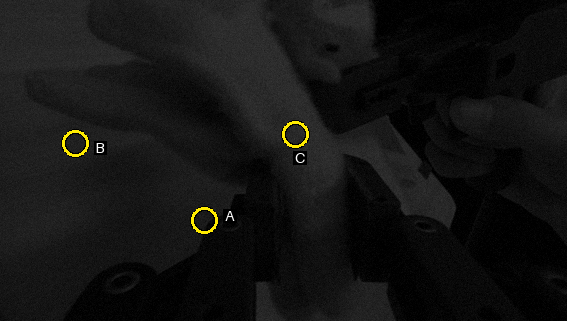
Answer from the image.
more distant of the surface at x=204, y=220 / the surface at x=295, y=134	the surface at x=204, y=220
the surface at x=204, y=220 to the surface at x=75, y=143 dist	4 inches
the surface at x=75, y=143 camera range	8 inches
